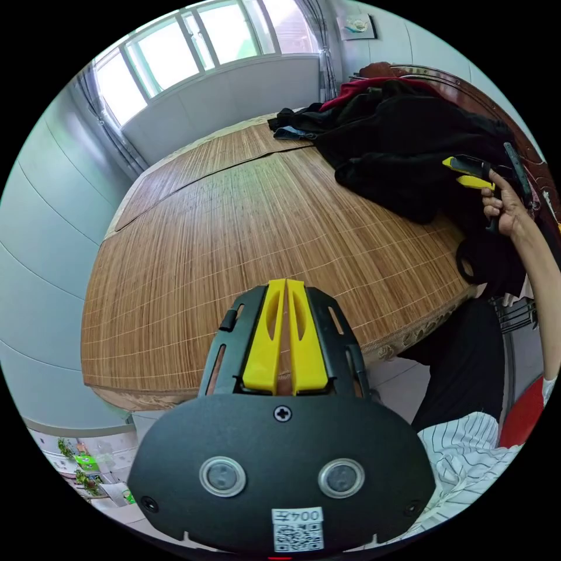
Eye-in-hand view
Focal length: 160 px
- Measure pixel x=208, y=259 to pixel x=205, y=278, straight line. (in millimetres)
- 64 mm
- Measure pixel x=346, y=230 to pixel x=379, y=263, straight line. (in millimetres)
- 127 mm
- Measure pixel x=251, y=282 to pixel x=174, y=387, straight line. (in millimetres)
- 346 mm
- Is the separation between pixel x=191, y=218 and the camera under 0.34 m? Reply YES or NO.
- NO
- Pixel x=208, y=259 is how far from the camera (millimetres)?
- 454 mm
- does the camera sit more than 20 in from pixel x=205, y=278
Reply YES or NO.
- NO
